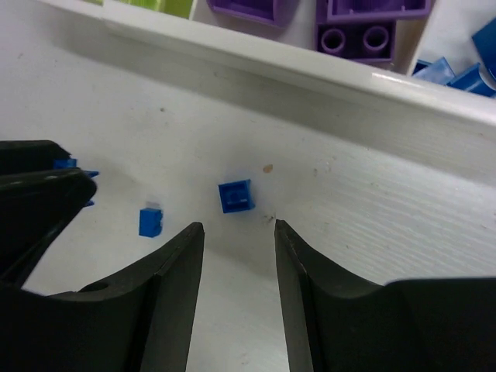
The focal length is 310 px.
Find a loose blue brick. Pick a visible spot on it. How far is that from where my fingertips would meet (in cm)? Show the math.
Where the fingertips would meet: pixel (238, 227), depth ~ 14.9 cm
Loose blue brick: pixel (236, 195), depth ~ 16.1 cm
Ahead = object depth - fingertip depth = 16.1 - 14.9 = 1.2 cm
Right of the fingertips ~ -0.2 cm
Down from the fingertips ~ -1.5 cm
Total distance = sqrt(ahead**2 + right**2 + down**2) = sqrt(1.2**2 + (-0.2)**2 + (-1.5)**2) = 1.9 cm
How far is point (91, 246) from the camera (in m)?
0.20
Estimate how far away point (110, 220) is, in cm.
19.3
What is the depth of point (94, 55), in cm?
18.3
